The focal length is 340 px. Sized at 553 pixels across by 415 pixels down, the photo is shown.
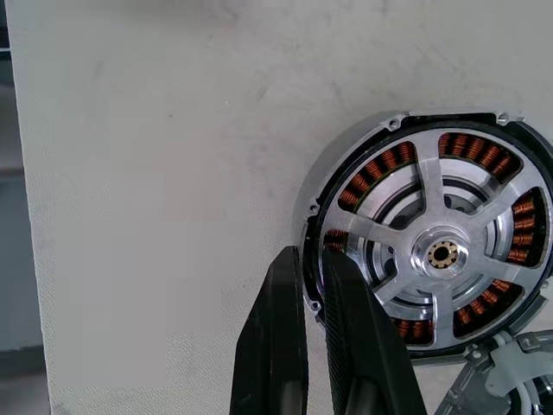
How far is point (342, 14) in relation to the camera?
15.5 cm

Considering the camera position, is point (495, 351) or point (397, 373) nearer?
point (397, 373)

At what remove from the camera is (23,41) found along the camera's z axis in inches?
5.17

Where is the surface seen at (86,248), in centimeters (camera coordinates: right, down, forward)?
(-7.2, 1.7, 13.0)

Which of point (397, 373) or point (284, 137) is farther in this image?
point (284, 137)

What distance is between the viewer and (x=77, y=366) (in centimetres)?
12.5

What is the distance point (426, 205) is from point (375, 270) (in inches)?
1.01

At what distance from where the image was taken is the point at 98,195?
0.13 m

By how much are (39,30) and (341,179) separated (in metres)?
0.13

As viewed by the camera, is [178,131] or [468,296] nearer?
[468,296]

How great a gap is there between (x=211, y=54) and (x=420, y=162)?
0.10m

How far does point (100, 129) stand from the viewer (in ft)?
0.44

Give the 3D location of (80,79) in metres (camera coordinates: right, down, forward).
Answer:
(-0.077, -0.050, 0.133)

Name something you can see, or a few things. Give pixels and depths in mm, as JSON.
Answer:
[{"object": "motor housing", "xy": [432, 233], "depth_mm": 103}, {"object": "spoked rotor", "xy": [441, 253], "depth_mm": 105}]

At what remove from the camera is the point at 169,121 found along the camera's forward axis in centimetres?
13.8

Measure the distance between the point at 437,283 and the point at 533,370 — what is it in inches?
2.02

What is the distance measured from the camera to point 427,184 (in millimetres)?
102

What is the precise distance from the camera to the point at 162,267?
0.13m
